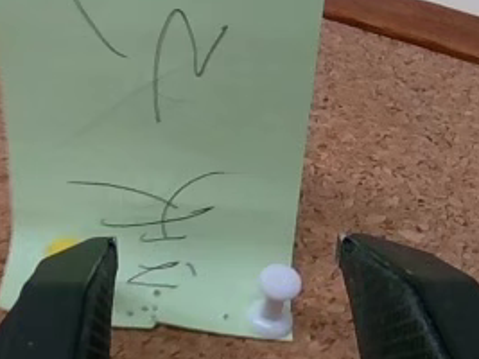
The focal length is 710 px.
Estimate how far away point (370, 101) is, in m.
0.164
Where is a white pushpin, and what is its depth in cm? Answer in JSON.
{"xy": [273, 293], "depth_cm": 11.7}
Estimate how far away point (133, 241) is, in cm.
12.9
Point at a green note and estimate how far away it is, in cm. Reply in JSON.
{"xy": [158, 178], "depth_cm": 12.5}
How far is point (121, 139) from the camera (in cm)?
12.1
